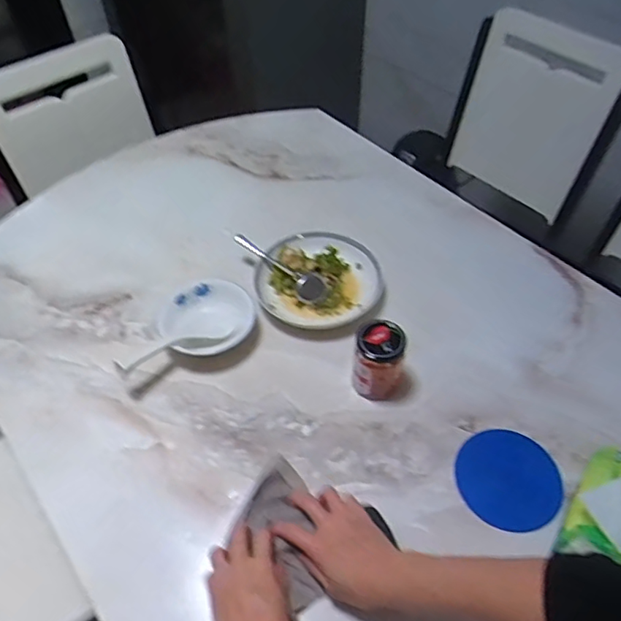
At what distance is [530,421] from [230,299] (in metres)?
0.47

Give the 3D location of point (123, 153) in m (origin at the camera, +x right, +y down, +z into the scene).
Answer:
(-0.391, -0.328, 1.121)

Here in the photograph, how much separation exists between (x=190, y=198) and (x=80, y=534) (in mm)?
642

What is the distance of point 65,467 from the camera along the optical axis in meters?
0.69

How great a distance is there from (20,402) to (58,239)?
13.39 inches

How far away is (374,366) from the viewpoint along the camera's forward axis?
2.279 ft

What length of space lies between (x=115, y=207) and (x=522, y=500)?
82.9 centimetres

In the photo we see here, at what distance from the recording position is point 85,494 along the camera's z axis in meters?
0.67

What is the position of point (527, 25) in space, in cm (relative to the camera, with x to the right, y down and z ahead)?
(46.8, -61.4, 116.0)

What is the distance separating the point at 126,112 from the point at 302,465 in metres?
0.96

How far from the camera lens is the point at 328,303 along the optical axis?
861 mm

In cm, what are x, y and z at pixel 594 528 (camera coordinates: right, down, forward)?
(30.0, 23.1, 56.9)

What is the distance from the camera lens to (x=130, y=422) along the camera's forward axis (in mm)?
741

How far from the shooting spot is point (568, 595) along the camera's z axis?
42.6 centimetres

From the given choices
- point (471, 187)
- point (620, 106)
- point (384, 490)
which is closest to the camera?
point (384, 490)

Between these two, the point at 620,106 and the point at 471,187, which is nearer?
the point at 620,106

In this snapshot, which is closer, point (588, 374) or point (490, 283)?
point (588, 374)

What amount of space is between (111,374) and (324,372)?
12.39 inches

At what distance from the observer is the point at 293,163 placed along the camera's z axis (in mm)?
1135

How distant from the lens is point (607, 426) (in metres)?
0.72

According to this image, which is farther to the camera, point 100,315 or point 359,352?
point 100,315

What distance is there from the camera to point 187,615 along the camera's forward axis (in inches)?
23.49

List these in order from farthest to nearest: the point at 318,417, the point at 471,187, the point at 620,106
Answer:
the point at 471,187, the point at 620,106, the point at 318,417
